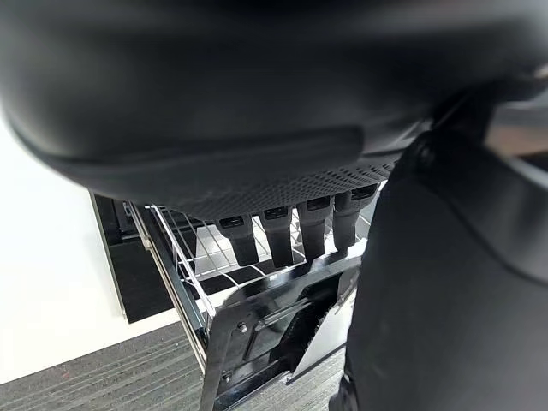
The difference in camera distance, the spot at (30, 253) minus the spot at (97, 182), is 51 centimetres.
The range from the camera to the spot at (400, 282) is 7 centimetres.
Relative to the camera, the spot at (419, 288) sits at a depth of 6 centimetres.
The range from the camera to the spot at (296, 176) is 7 centimetres.
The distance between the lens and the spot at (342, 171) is 7 centimetres.
